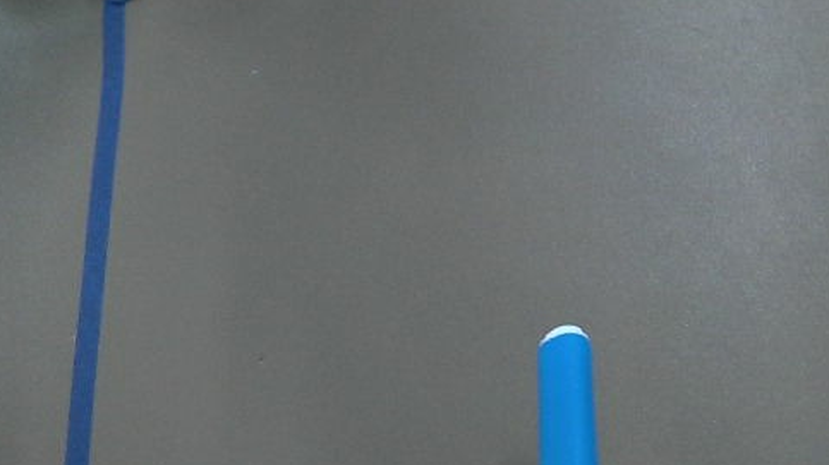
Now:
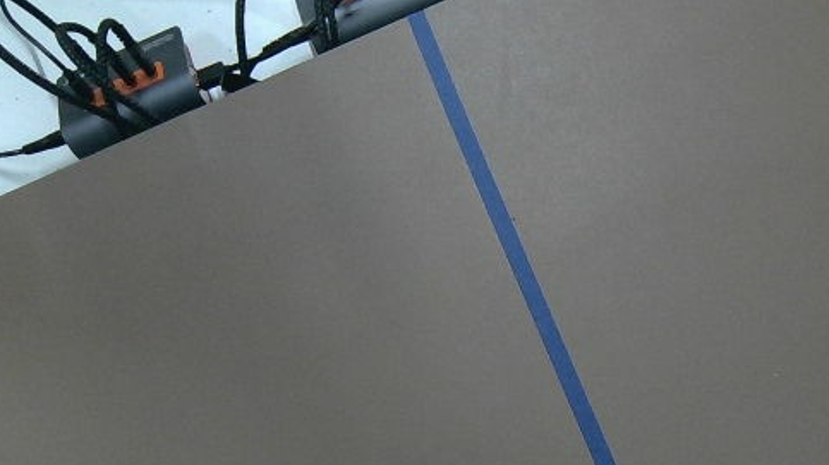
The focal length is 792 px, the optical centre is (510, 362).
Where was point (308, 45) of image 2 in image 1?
out of view
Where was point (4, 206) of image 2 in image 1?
out of view
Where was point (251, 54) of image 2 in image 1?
out of view
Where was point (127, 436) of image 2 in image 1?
[493, 202]
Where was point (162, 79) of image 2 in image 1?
out of view
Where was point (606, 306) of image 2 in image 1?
out of view
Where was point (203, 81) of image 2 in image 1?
out of view
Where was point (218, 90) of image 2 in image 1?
out of view
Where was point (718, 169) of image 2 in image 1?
out of view
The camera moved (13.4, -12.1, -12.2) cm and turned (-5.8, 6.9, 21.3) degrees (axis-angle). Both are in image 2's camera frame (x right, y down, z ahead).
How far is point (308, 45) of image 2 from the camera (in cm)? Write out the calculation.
Same point in image 1: out of view, so can't triangulate
Estimated depth: about 53.4 cm
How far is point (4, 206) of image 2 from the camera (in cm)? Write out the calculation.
Same point in image 1: out of view, so can't triangulate
Estimated depth: about 44.2 cm
